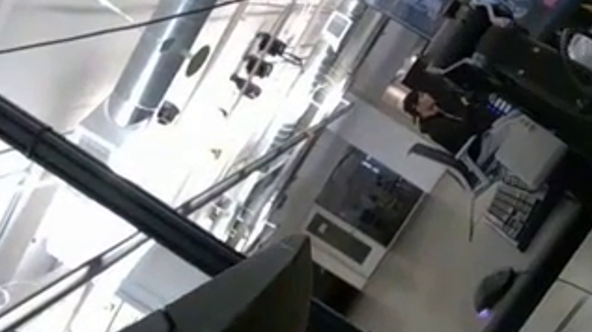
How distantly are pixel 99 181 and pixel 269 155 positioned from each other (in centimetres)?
451.0

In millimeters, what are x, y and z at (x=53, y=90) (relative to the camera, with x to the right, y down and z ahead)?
(-1434, -461, 3996)

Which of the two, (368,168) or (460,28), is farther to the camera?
(368,168)

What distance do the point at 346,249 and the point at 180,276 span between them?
137.7 centimetres

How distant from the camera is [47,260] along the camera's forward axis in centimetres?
433.3

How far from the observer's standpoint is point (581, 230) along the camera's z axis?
103.3 cm

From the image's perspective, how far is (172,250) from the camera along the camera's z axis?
2.532ft

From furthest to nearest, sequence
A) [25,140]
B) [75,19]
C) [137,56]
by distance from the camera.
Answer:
[137,56] > [75,19] > [25,140]

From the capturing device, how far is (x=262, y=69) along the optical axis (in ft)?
16.681

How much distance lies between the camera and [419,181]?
5.121m

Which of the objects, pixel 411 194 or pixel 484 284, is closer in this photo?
pixel 484 284

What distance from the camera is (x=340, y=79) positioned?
5.237 metres

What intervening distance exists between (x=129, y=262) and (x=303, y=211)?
144.8 cm

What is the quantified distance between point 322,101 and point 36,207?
2.289m

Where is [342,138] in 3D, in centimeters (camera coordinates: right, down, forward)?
(42.2, -23.3, 524.4)

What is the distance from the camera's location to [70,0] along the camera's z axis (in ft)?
12.054

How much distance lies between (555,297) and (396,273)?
13.003 ft

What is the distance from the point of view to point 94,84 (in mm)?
4308

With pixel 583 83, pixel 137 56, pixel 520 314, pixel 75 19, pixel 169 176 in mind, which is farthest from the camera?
pixel 169 176

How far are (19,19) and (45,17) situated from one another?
6.64 inches

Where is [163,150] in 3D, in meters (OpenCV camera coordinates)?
(-0.968, -0.122, 4.862)

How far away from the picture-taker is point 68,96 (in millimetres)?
4146

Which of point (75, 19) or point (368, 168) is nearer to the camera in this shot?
point (75, 19)
